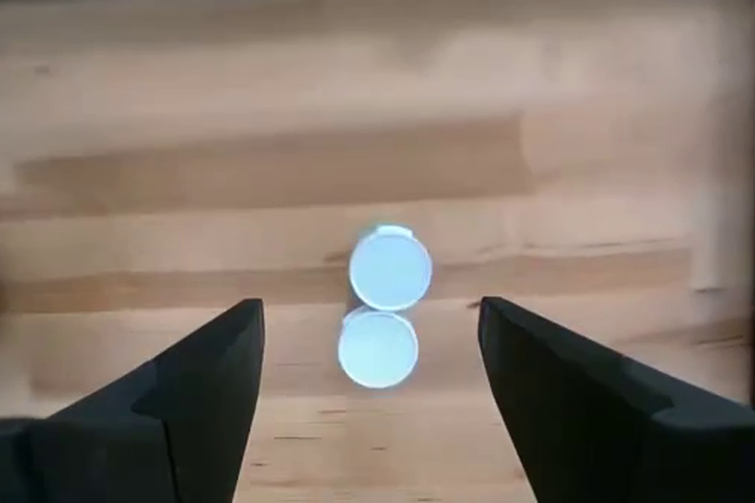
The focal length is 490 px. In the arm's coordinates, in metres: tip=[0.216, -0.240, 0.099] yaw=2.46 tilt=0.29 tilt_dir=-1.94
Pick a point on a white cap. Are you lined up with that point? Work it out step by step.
White cap: pixel (390, 264)
Where the gripper would land: (377, 277)
Offset right in the picture ≈ 0.004 m
Offset up in the picture ≈ 0.005 m
Picture right, in the arm's axes = (cos(yaw), sin(yaw)) = (cos(2.46), sin(2.46)) = (-0.777, 0.630)
Picture up, in the arm's axes = (-sin(yaw), cos(yaw)) = (-0.630, -0.777)
Move = offset right * picture right + offset up * picture up = 0.004 * (-0.777, 0.630) + 0.005 * (-0.630, -0.777) = (-0.006, -0.001) m
New position = tip + move = (0.216, -0.240) + (-0.006, -0.001) = (0.210, -0.241) m
Distance to move = sqrt((-0.006)^2 + (-0.001)^2) = 0.006 m
Lined up (within 0.02 m)? 0.006 < 0.02, so yes
